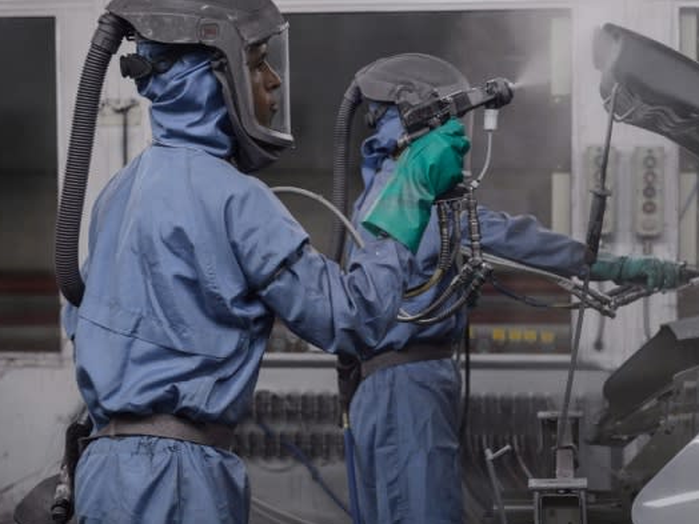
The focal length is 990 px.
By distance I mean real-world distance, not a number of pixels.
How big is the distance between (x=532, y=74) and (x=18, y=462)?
10.1 ft

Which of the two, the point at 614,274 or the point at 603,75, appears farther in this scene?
the point at 614,274

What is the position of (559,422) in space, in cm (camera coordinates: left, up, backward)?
(-57, -43, -263)

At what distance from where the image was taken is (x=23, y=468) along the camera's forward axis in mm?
4776

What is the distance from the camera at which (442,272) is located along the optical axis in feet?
8.65

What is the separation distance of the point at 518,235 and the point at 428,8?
4.96ft

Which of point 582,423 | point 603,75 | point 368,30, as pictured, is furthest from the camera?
point 368,30

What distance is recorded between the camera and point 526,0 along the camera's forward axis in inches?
175

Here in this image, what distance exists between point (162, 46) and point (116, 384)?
2.31 ft

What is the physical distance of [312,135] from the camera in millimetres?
6010

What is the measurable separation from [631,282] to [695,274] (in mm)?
222

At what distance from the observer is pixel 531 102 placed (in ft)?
17.2

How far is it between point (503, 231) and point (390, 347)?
22.6 inches

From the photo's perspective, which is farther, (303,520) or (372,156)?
(303,520)

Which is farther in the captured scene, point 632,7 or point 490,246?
point 632,7

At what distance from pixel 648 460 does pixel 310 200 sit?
3420 millimetres

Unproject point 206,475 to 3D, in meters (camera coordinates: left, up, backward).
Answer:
(0.28, -0.42, -1.98)

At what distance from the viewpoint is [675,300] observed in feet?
14.6

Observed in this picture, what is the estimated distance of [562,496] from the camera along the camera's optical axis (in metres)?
2.36

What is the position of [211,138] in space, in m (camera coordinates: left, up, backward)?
(0.29, 0.26, -2.11)

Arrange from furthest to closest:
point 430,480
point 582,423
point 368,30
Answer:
point 368,30
point 582,423
point 430,480

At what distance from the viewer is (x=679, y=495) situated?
1.88m

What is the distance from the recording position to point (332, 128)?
6015 millimetres
